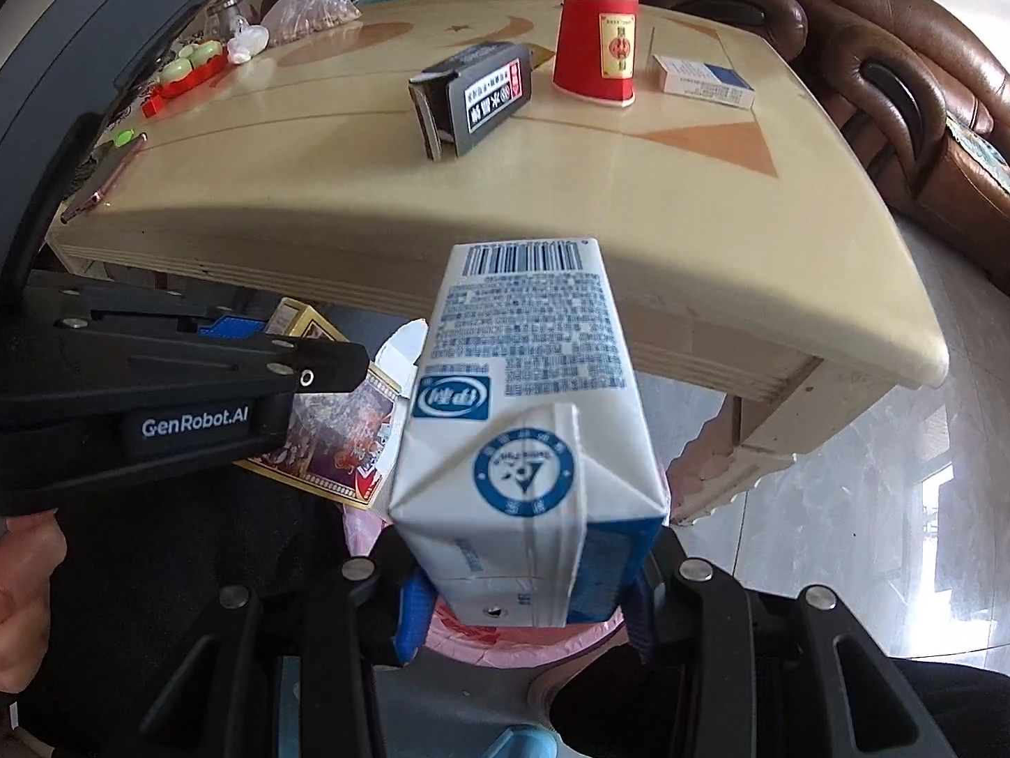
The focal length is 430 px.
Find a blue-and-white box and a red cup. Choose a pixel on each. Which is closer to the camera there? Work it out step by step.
Blue-and-white box: at (530, 494), depth ~ 6.0 cm
Red cup: at (596, 41), depth ~ 22.6 cm
Comparison: 6.0 < 22.6
Answer: blue-and-white box
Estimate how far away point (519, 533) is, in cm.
6.0
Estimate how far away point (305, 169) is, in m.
0.227
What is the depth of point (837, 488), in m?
0.576
